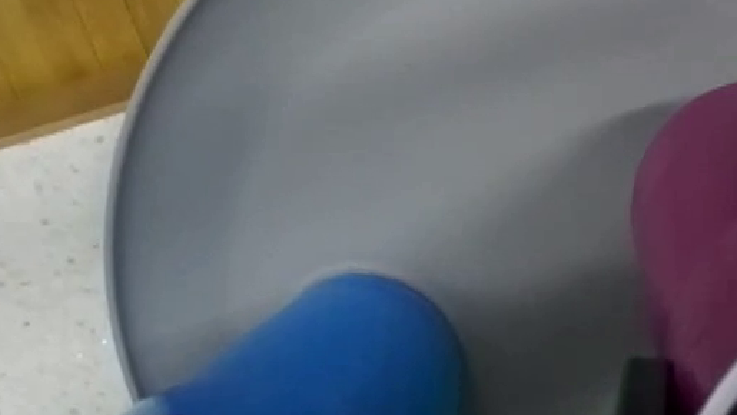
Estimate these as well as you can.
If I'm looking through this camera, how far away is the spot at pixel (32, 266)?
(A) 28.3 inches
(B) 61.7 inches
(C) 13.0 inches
(C)

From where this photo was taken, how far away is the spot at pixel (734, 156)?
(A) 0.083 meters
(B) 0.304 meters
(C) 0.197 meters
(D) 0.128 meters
(C)

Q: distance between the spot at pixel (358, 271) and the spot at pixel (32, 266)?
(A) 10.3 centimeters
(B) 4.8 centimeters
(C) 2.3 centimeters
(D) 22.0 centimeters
(A)

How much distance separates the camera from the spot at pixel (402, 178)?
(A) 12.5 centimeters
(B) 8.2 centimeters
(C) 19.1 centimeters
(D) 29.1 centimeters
(D)

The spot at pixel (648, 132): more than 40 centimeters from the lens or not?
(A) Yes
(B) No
(B)

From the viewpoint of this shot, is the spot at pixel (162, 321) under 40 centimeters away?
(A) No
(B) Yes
(B)

